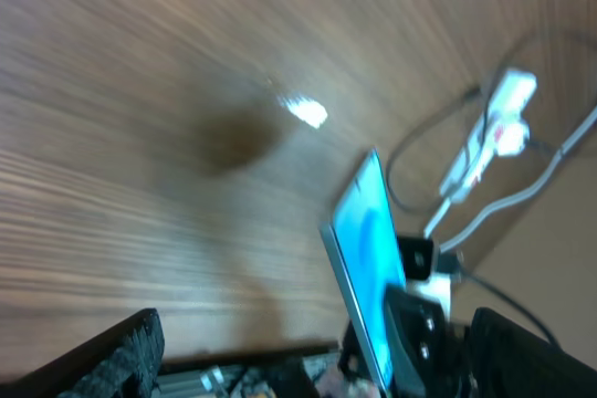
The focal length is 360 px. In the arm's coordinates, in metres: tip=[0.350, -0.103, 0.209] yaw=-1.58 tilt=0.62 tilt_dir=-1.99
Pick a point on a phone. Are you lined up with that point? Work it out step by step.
Phone: at (357, 231)
Where the gripper would land, going straight down: (136, 70)
Gap right in the image ≈ 0.060 m
Gap up in the image ≈ -0.042 m
Image right, in the arm's axes = (cos(yaw), sin(yaw)) = (cos(-1.58), sin(-1.58)) = (-0.009, -1.000)
Image up, in the arm's axes = (-sin(yaw), cos(yaw)) = (1.000, -0.009)
Move = gap right × image right + gap up × image up = 0.060 × (-0.009, -1.000) + (-0.042) × (1.000, -0.009) = (-0.043, -0.060) m
New position = tip + move = (0.350, -0.103) + (-0.043, -0.060) = (0.307, -0.163) m
Distance to move = √((-0.043)² + (-0.060)²) = 0.074 m
Lined up (within 0.02 m)? 0.074 ≥ 0.02, so no
